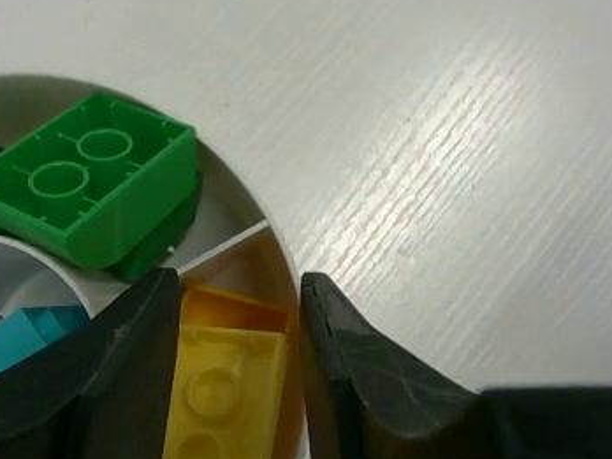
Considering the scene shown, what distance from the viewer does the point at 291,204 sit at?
259 millimetres

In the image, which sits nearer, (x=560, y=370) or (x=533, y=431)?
(x=533, y=431)

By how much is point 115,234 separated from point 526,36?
7.74 inches

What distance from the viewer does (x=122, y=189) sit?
0.468 ft

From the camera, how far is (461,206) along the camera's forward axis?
26.3 cm

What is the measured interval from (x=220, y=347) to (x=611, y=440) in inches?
5.26

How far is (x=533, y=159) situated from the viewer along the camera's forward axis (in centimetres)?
26.7

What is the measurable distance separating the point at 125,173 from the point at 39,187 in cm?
2.0

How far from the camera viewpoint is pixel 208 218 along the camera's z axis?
17.3cm

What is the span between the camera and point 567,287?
26.2 cm

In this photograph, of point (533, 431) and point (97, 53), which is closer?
point (533, 431)

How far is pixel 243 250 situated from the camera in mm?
169

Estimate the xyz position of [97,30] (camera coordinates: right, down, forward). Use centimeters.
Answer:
(-8.3, -7.9, 26.2)

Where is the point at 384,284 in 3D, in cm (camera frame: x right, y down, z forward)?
(2.9, 2.0, 25.8)

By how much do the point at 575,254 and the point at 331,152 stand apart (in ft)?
0.330

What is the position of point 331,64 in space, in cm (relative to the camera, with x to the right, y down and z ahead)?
(0.9, -6.5, 26.6)

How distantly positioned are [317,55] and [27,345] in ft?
0.530

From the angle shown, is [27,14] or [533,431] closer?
[533,431]

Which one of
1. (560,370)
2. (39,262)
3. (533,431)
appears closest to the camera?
(533,431)

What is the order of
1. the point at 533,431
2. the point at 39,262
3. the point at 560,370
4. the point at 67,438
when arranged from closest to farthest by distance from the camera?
the point at 533,431, the point at 67,438, the point at 39,262, the point at 560,370

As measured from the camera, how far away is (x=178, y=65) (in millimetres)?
262

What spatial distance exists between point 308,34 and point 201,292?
139mm

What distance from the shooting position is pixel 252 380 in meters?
0.156
